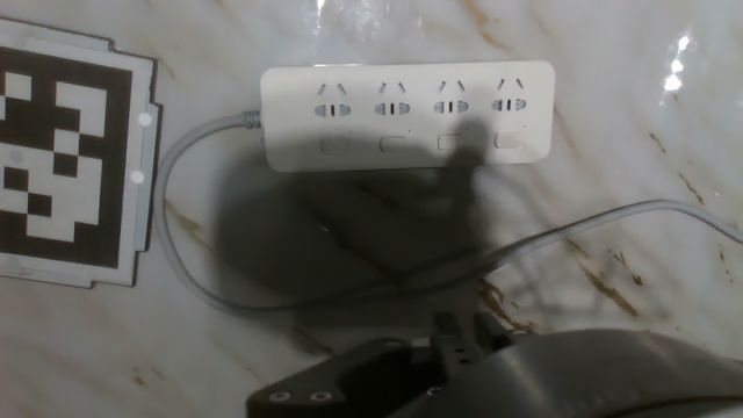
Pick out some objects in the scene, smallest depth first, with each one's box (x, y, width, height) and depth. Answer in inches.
white power strip: [261, 62, 294, 110], 14.5 in
black and white marker board: [0, 20, 159, 267], 14.9 in

